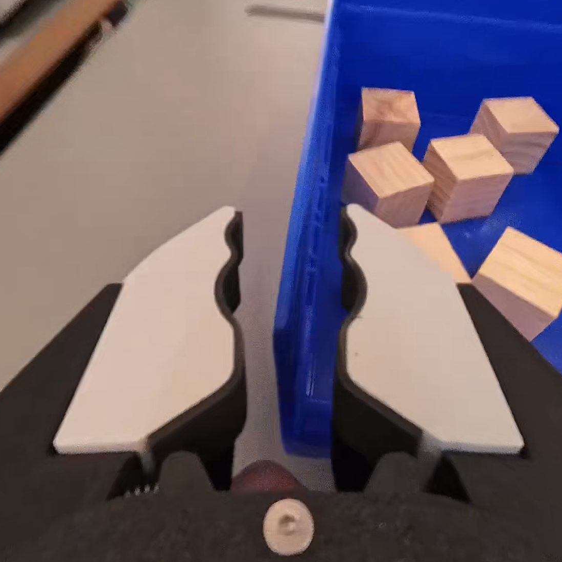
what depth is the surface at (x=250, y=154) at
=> 12.0 in
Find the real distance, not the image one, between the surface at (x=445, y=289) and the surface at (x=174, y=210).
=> 8.6 in
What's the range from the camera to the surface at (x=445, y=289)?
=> 3.6 in
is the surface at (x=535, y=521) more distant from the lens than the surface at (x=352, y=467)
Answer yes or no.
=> no
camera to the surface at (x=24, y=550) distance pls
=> 2.2 in
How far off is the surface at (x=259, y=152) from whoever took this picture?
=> 12.1 in
